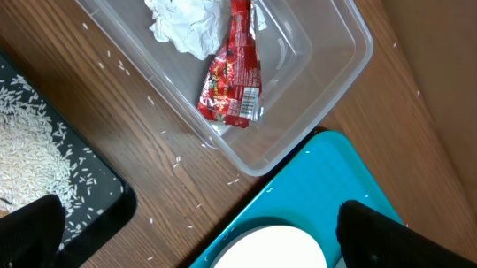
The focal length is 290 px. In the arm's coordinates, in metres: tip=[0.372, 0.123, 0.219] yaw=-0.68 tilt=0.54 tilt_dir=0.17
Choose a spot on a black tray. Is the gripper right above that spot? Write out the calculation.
Black tray: pixel (109, 193)
Going straight down, the gripper lands at: (122, 129)
Error right in the image ≈ -0.014 m
Error up in the image ≈ -0.067 m
Image right, in the arm's axes = (cos(yaw), sin(yaw)) = (cos(-0.68), sin(-0.68)) = (0.778, -0.629)
Image up, in the arm's axes = (-sin(yaw), cos(yaw)) = (0.629, 0.778)
Move = error right * image right + error up * image up = -0.014 * (0.778, -0.629) + (-0.067) * (0.629, 0.778) = (-0.053, -0.043) m
Goal = tip + move = (0.372, 0.123) + (-0.053, -0.043) = (0.319, 0.080) m
Length of the move = sqrt((-0.053)^2 + (-0.043)^2) = 0.068 m
Lined up (within 0.02 m)? 0.068 >= 0.02, so no
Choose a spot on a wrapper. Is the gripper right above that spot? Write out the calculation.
Wrapper: pixel (234, 69)
Going straight down, the gripper lands at: (122, 129)
Error right in the image ≈ 0.114 m
Error up in the image ≈ 0.065 m
Image right, in the arm's axes = (cos(yaw), sin(yaw)) = (cos(-0.68), sin(-0.68)) = (0.778, -0.629)
Image up, in the arm's axes = (-sin(yaw), cos(yaw)) = (0.629, 0.778)
Move = error right * image right + error up * image up = 0.114 * (0.778, -0.629) + 0.065 * (0.629, 0.778) = (0.130, -0.021) m
Goal = tip + move = (0.372, 0.123) + (0.130, -0.021) = (0.502, 0.102) m
Length of the move = sqrt(0.130^2 + (-0.021)^2) = 0.132 m
Lined up (within 0.02 m)? 0.132 >= 0.02, so no
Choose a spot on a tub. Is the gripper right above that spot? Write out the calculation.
Tub: pixel (334, 65)
Going straight down, the gripper lands at: (122, 129)
Error right in the image ≈ 0.208 m
Error up in the image ≈ 0.070 m
Image right, in the arm's axes = (cos(yaw), sin(yaw)) = (cos(-0.68), sin(-0.68)) = (0.778, -0.629)
Image up, in the arm's axes = (-sin(yaw), cos(yaw)) = (0.629, 0.778)
Move = error right * image right + error up * image up = 0.208 * (0.778, -0.629) + 0.070 * (0.629, 0.778) = (0.206, -0.076) m
Goal = tip + move = (0.372, 0.123) + (0.206, -0.076) = (0.578, 0.047) m
Length of the move = sqrt(0.206^2 + (-0.076)^2) = 0.220 m
Lined up (within 0.02 m)? 0.220 >= 0.02, so no
